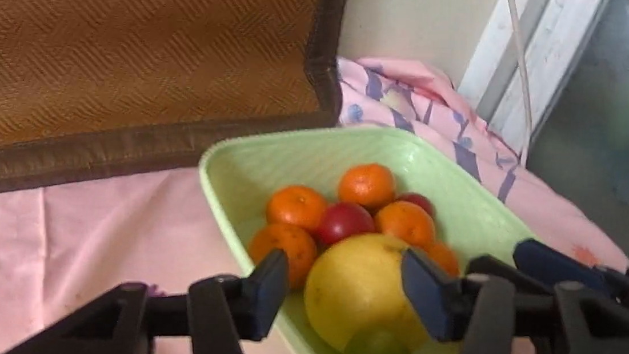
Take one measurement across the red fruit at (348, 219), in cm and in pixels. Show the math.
Physical size ≈ 3.0 cm
Endpoints: (316, 229), (369, 213)
Apparent size = √((369 - 316)² + (229 - 213)²) = 55 px
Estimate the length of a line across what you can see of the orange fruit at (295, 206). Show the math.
Physical size ≈ 3.3 cm
Endpoints: (268, 200), (323, 213)
Apparent size = √((323 - 268)² + (213 - 200)²) = 57 px
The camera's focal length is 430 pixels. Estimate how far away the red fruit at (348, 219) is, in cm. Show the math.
Depth = focal length × physical size / apparent size = 430 × 3.0 / 55 = 23.5 cm
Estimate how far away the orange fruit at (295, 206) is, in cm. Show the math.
Depth = focal length × physical size / apparent size = 430 × 3.3 / 57 = 24.9 cm
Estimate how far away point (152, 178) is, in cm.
26.9
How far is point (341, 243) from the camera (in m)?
0.198
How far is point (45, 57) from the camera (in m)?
0.259
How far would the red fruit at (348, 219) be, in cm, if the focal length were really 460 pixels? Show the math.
Depth = focal length × physical size / apparent size = 460 × 3.0 / 55 = 25.1 cm
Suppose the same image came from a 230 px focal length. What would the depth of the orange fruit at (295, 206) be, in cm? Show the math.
Depth = focal length × physical size / apparent size = 230 × 3.3 / 57 = 13.3 cm
